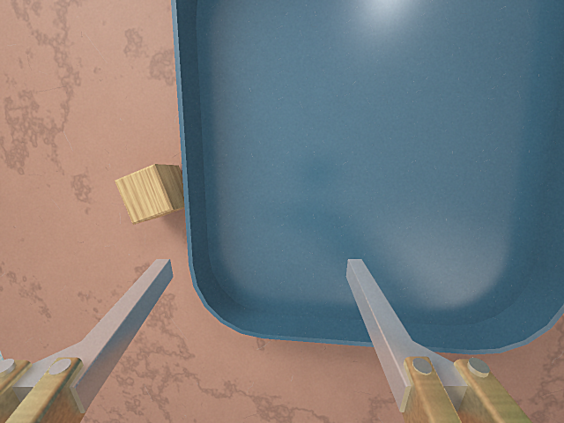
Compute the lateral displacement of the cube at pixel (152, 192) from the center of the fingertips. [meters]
Something like 0.088 m to the left.
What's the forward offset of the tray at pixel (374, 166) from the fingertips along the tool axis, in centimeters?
9.6 cm along the approach axis.
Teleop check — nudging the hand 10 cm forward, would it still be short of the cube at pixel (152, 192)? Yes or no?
No.
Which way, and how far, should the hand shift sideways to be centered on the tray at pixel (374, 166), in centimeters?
Around 8.5 cm to the right.
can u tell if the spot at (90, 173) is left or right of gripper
Left, I think.
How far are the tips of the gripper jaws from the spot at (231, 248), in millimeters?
111 mm in a straight line.
